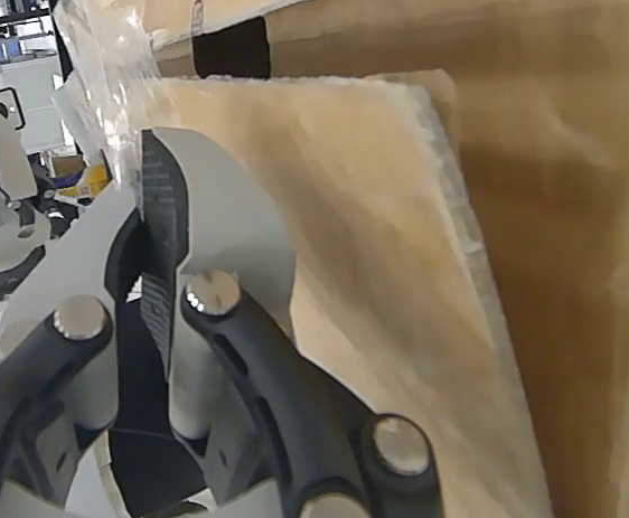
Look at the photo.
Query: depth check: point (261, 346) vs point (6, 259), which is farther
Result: Farther: point (6, 259)
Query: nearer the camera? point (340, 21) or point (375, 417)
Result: Point (375, 417), it seems.
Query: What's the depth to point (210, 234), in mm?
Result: 93 mm, roughly.
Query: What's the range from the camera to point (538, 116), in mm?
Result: Somewhere near 90 mm.
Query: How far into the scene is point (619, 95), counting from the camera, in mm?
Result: Depth: 79 mm.
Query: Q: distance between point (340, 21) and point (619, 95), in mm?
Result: Just about 64 mm.
